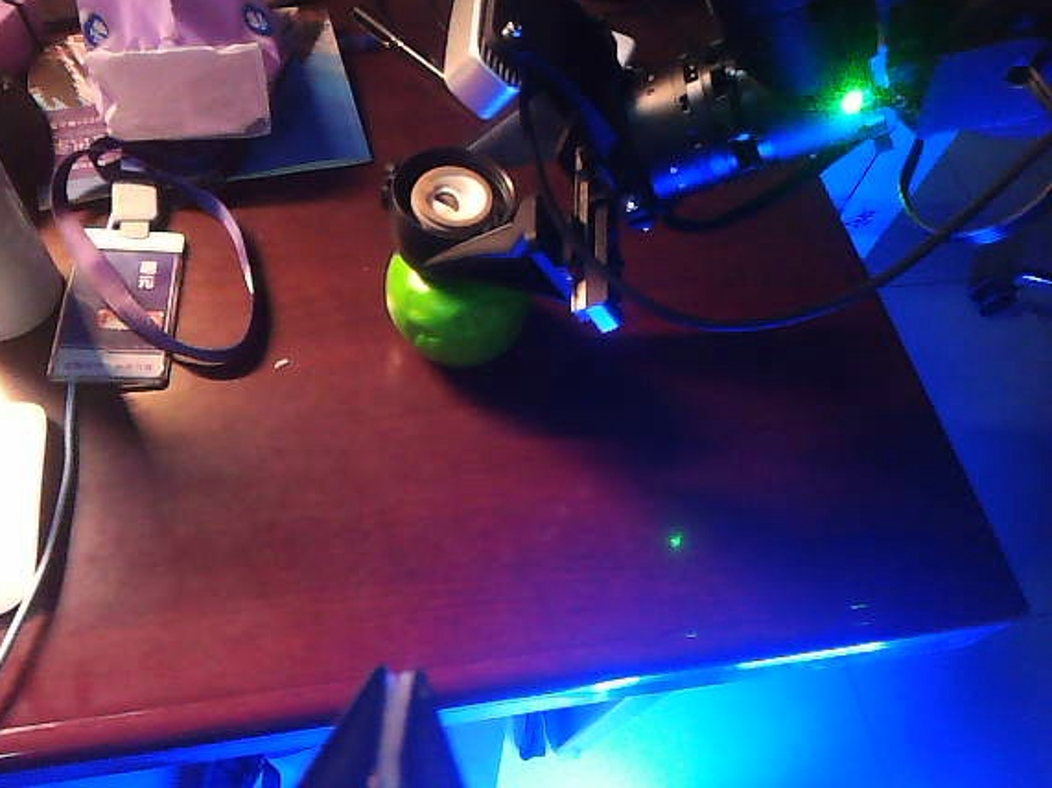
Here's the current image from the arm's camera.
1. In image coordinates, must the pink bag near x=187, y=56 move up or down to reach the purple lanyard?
down
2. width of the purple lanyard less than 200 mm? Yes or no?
yes
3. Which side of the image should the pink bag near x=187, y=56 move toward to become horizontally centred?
right
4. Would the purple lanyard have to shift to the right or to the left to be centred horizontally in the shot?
right
